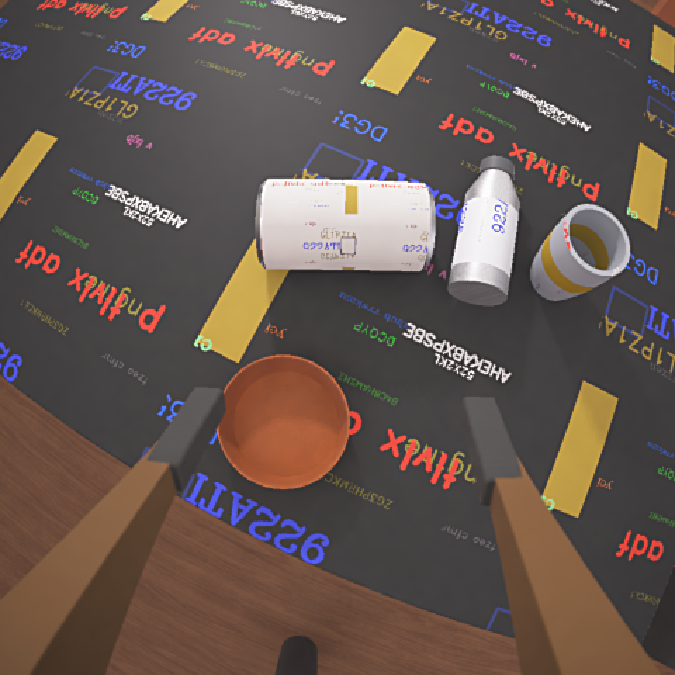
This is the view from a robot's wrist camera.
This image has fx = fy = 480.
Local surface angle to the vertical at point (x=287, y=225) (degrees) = 61
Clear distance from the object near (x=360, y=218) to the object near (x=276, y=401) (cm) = 6.3
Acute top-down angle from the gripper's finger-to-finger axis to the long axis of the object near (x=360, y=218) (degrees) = 3
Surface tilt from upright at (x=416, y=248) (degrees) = 36
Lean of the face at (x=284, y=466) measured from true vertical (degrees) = 90
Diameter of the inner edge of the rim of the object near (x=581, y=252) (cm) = 4.9
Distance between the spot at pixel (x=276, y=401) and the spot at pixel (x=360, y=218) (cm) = 14.1
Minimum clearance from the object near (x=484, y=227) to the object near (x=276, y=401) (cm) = 10.9
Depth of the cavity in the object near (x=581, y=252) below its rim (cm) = 7.3
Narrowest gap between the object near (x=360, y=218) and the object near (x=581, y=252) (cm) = 8.7
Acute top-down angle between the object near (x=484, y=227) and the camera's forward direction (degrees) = 10
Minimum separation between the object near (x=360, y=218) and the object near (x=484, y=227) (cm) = 1.9
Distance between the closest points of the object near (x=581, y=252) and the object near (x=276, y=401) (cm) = 17.6
